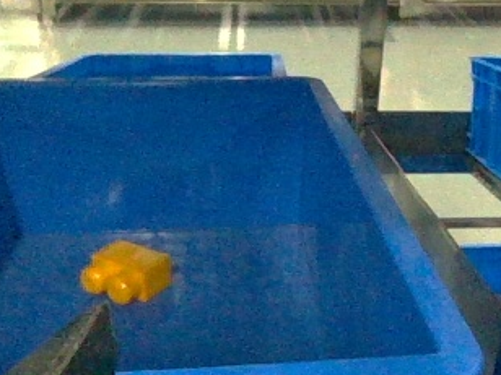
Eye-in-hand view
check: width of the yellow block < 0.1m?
Yes
